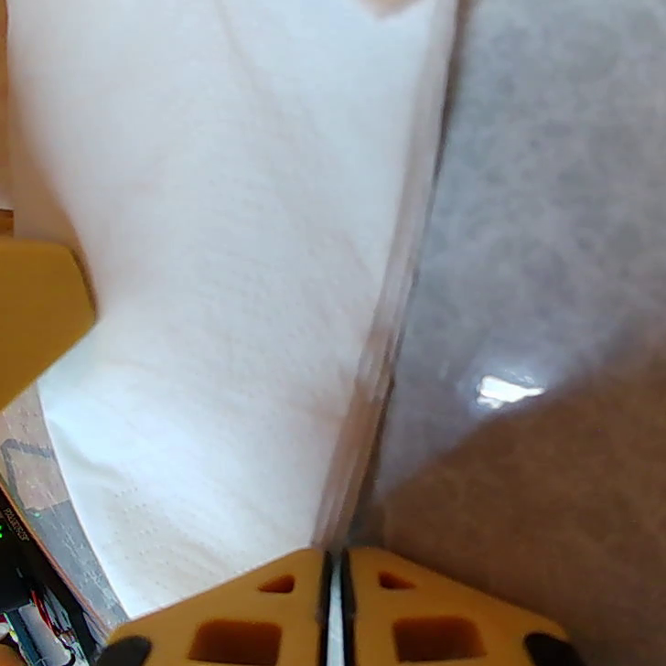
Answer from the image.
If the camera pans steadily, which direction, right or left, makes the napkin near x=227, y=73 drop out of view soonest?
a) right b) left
a) right
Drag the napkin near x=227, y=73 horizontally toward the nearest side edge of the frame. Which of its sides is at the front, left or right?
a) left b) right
a) left
